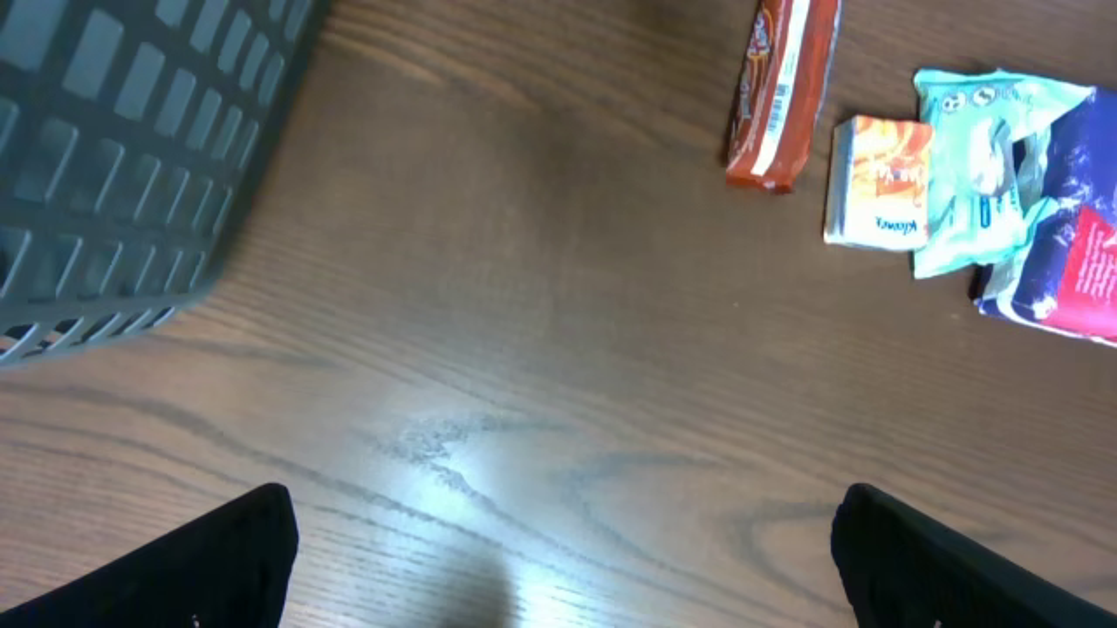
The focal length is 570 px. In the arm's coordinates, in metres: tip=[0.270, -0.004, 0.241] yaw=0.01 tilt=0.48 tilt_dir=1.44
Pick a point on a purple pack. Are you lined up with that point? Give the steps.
Purple pack: at (1049, 286)
Going straight down, the gripper lands at: (531, 377)
Gap right in the picture ≈ 0.280 m
Gap up in the picture ≈ 0.056 m
Picture right, in the arm's axes = (cos(yaw), sin(yaw)) = (cos(0.01), sin(0.01)) = (1.000, 0.010)
Picture up, in the arm's axes = (-sin(yaw), cos(yaw)) = (-0.010, 1.000)
Move = gap right × picture right + gap up × picture up = 0.280 × (1.000, 0.010) + 0.056 × (-0.010, 1.000) = (0.279, 0.059) m
Target = tip + move = (0.270, -0.004) + (0.279, 0.059) = (0.549, 0.055) m
Length of the move = √(0.279² + 0.059²) = 0.285 m
Lined up (within 0.02 m)? 0.285 ≥ 0.02, so no
